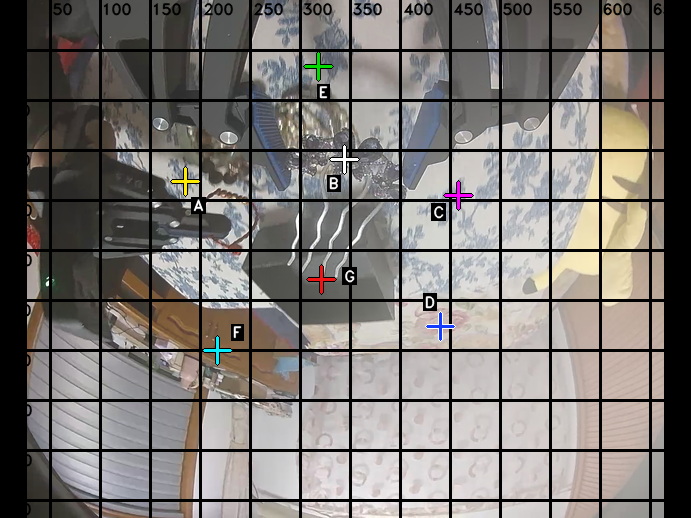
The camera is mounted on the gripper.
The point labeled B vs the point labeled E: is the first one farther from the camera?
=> no
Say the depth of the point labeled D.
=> Approximately 1.050 m.
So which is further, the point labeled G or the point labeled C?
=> Looks like the point labeled G.
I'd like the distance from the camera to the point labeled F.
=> It's 1.348 m away.
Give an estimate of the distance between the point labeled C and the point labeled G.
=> Roughly 0.200 m.
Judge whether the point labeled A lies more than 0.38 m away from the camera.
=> no
